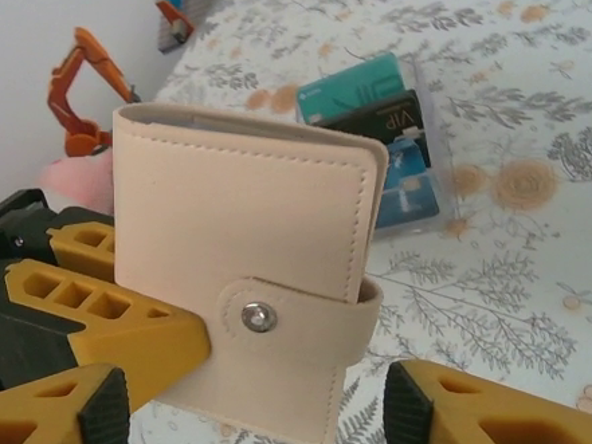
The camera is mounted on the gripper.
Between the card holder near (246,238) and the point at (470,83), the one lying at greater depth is the point at (470,83).
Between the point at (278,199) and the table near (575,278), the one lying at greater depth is the table near (575,278).
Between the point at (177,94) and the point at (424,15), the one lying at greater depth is the point at (177,94).
